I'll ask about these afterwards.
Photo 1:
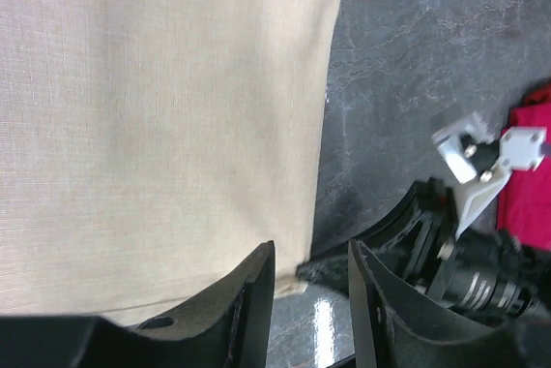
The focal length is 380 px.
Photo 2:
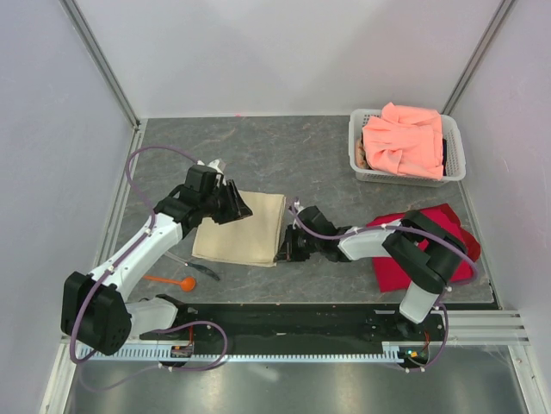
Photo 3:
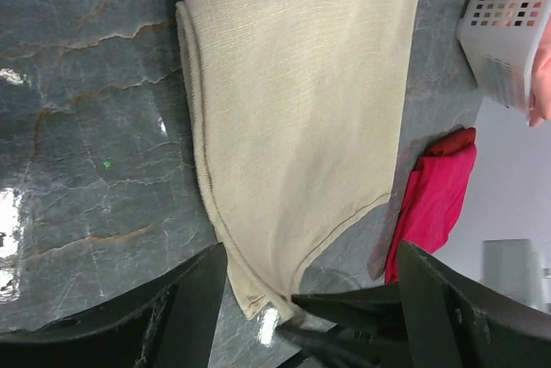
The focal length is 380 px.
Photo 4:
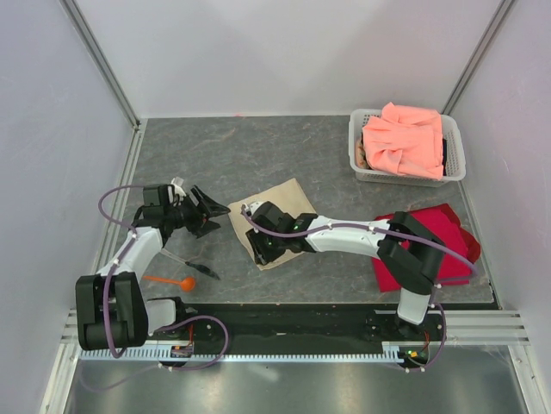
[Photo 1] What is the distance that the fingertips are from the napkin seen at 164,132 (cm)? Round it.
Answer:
14 cm.
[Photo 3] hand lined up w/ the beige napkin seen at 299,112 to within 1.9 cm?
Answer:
Nope.
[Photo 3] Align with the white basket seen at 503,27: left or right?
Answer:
Right.
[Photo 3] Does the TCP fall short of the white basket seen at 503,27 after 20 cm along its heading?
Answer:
Yep.
